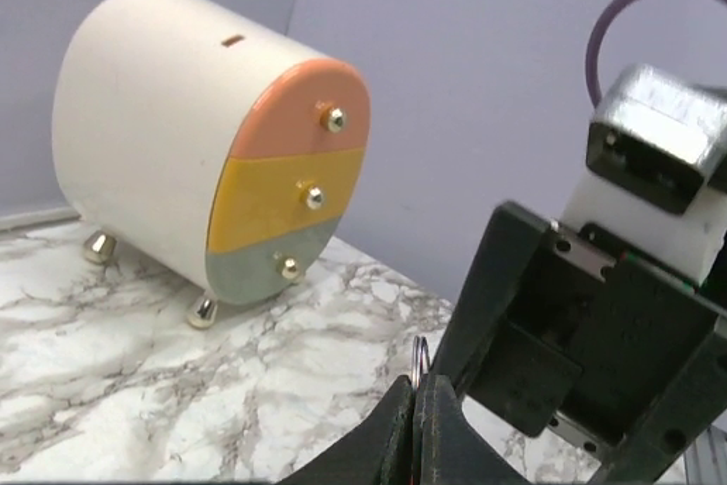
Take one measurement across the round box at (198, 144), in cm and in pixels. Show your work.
Physical size ≈ 21.6 cm
Edges: (149, 254), (255, 22)
Apparent size = √((255 - 149)² + (254 - 22)²) = 255 px
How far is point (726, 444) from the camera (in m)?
0.752
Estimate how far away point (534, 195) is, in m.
0.737
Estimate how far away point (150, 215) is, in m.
0.445
